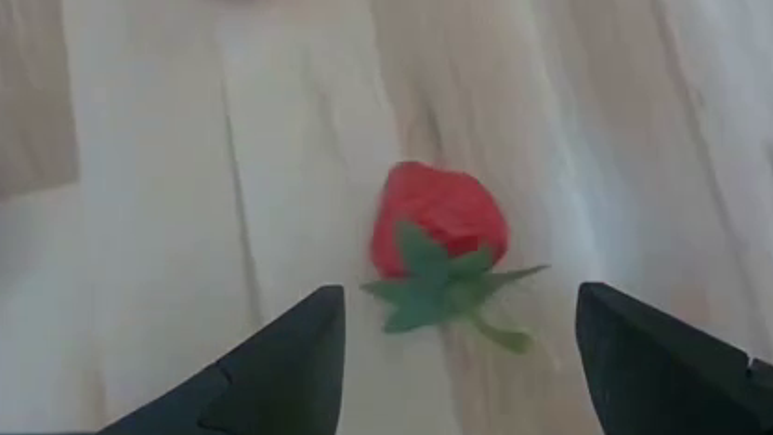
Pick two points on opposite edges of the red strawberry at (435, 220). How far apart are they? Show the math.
Real size ≈ 2.8 cm
Edge pixels: (376, 220), (504, 220)
Size in pixels = 504 - 376 = 128 px
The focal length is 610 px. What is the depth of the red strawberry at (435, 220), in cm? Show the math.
Depth = focal length * real size / size in pixels = 610 * 2.8 / 128 = 13.3 cm
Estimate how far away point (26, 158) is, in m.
0.169
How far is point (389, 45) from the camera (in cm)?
16.9
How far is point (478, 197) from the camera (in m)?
0.134
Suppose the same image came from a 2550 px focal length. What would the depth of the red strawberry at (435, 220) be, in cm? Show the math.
Depth = focal length * real size / size in pixels = 2550 * 2.8 / 128 = 55.8 cm
